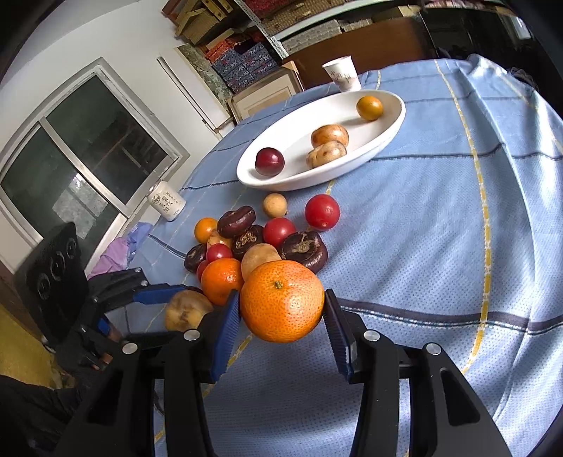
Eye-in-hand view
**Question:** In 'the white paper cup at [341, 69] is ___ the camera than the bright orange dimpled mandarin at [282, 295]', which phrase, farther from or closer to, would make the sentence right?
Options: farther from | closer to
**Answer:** farther from

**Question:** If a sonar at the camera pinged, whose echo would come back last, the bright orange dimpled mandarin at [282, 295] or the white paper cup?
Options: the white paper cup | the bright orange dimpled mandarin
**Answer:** the white paper cup

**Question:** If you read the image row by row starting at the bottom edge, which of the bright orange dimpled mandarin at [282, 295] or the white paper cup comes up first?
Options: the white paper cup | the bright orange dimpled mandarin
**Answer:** the bright orange dimpled mandarin

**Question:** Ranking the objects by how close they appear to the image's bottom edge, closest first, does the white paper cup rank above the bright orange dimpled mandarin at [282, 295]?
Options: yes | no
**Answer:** no

